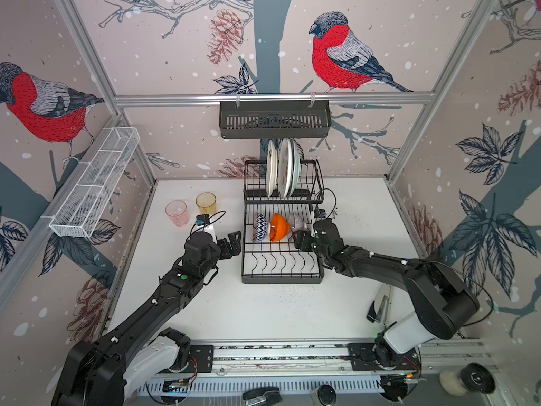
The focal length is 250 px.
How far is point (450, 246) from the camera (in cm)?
88.4
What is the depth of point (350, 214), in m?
1.091
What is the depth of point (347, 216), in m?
1.091
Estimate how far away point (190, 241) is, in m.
0.622
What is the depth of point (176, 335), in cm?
66.9
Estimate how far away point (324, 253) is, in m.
0.745
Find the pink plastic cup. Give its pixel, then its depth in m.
(178, 214), 1.002 m
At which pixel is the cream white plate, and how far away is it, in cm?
(272, 157), 76.1 cm
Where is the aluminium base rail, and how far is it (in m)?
(306, 366), 0.736 m
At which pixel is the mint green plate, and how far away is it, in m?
(291, 153), 0.767 m
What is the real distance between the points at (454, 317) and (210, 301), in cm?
67.4
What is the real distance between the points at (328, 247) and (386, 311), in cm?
33.5
